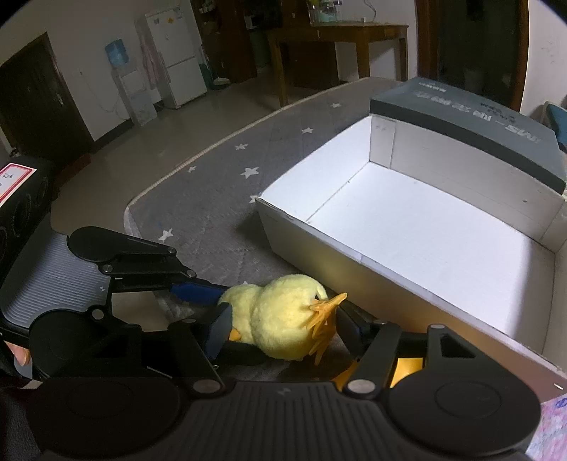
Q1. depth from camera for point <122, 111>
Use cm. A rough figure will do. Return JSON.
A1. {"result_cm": 283}

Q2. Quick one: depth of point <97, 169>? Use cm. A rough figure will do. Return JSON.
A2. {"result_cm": 238}

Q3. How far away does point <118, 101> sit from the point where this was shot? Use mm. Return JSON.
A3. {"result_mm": 2717}

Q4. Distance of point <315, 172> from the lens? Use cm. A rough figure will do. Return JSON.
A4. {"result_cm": 24}

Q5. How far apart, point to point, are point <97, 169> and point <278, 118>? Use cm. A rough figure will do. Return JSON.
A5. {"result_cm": 291}

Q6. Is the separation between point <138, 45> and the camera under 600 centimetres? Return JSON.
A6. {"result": true}

